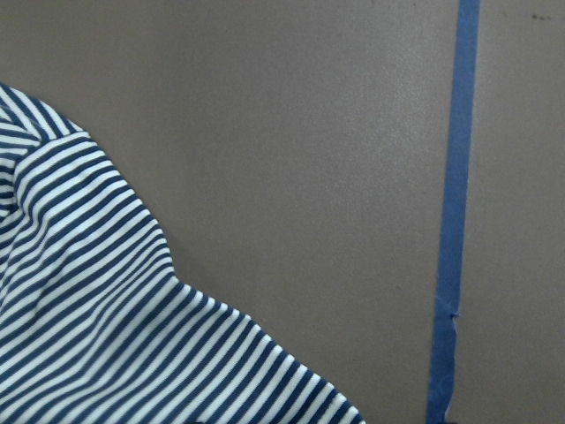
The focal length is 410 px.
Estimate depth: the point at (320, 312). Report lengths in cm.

17.5

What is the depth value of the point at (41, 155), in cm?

17.9

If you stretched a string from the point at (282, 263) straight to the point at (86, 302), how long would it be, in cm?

8.5

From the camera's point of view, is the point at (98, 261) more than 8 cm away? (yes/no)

Yes.

